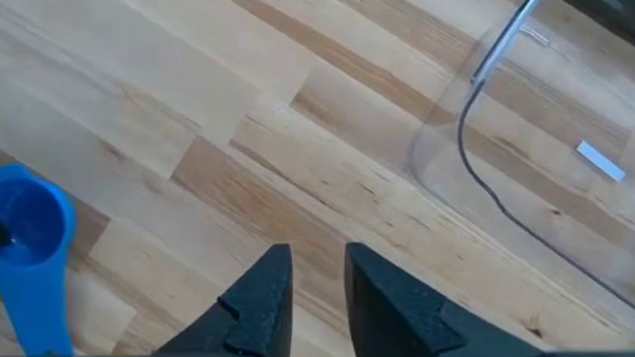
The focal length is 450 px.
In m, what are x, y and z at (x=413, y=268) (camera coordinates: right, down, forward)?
(0.069, 0.066, 0.333)

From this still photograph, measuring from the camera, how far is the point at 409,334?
6.8 cm

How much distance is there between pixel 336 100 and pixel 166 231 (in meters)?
0.15

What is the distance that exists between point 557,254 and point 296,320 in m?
0.20

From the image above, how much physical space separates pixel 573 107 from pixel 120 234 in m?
0.35

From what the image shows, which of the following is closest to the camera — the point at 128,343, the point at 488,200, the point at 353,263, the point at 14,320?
the point at 353,263

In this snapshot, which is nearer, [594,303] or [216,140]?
[216,140]

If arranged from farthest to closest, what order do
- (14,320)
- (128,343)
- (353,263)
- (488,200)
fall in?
(488,200) > (128,343) > (14,320) > (353,263)

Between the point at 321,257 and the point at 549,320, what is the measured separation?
17.6 centimetres

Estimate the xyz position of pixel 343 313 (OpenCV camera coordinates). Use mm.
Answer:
(18, 97, 323)

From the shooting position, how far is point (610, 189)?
14.10 inches

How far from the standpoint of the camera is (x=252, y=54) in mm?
326

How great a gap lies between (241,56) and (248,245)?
0.449 feet

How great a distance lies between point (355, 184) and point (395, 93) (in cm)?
7.4

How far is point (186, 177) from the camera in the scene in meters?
0.31

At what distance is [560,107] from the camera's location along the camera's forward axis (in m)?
0.36

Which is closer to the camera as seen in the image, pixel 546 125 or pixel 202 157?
pixel 202 157

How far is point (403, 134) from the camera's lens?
33.8 cm

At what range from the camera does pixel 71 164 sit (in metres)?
0.30

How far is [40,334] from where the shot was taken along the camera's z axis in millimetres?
276

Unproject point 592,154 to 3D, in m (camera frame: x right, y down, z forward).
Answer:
(0.207, -0.018, 0.358)

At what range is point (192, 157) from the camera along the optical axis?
1.034ft
